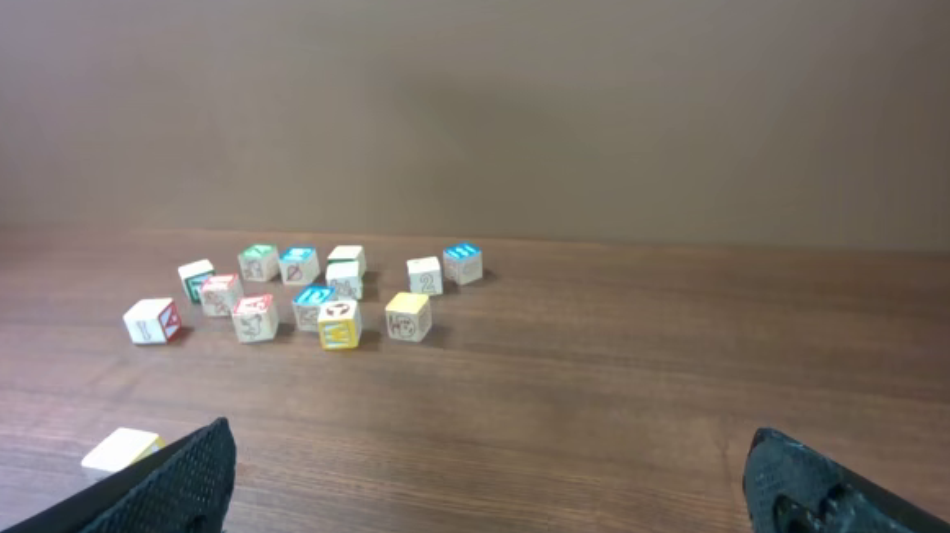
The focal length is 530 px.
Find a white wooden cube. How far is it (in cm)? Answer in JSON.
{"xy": [254, 316], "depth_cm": 46.0}
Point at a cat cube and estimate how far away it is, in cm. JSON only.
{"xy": [152, 319], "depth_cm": 46.1}
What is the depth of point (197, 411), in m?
0.386
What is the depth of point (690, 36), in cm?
51.6
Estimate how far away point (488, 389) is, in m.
0.392
